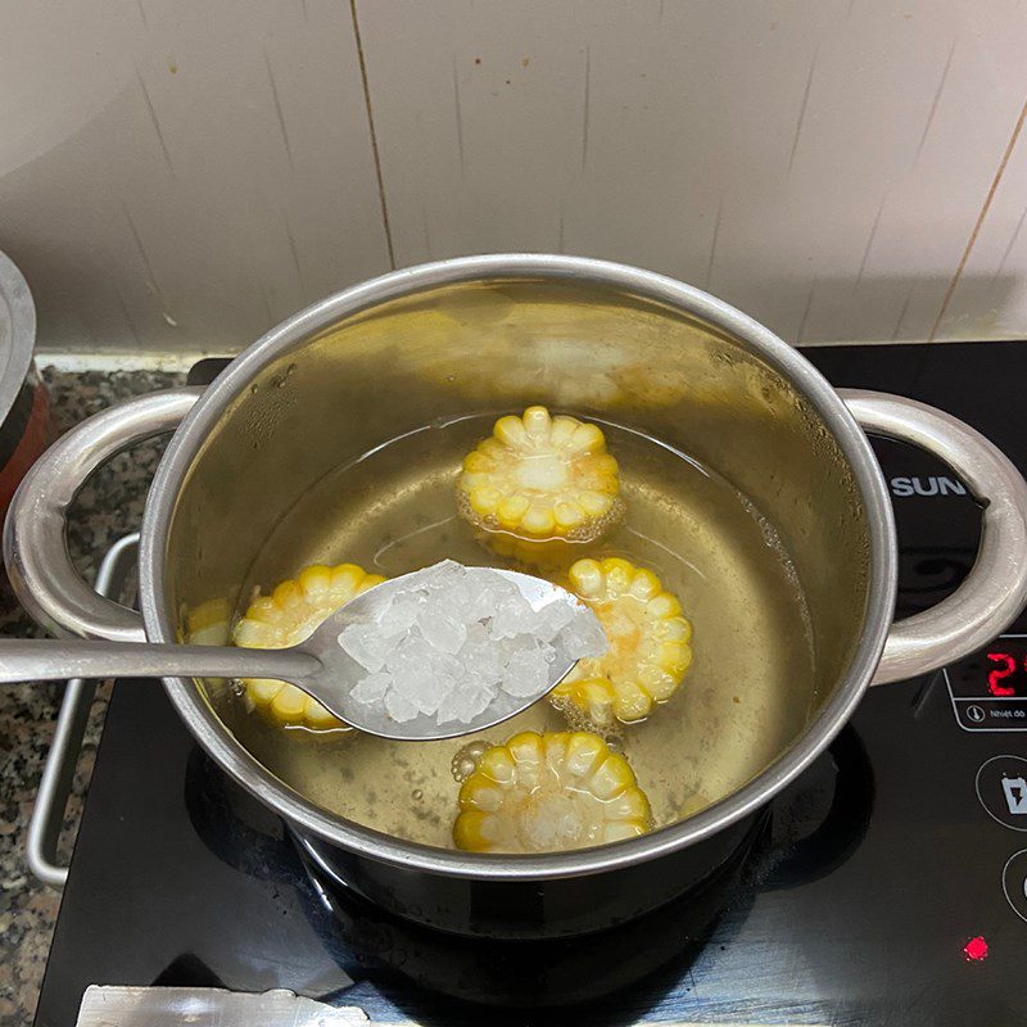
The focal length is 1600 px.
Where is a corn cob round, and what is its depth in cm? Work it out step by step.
Position in the image: (548, 796)
Endpoints: (461, 804), (638, 788)
Apparent size = sqrt((638 - 461)**2 + (804 - 788)**2) = 178 px
Actual size ~ 4.9 cm
Distance from the camera = focal length * actual size / apparent size = 1600 * 4.9 / 178 = 44.0 cm
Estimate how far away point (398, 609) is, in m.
0.443
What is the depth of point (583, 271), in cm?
43.9
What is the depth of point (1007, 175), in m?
0.480
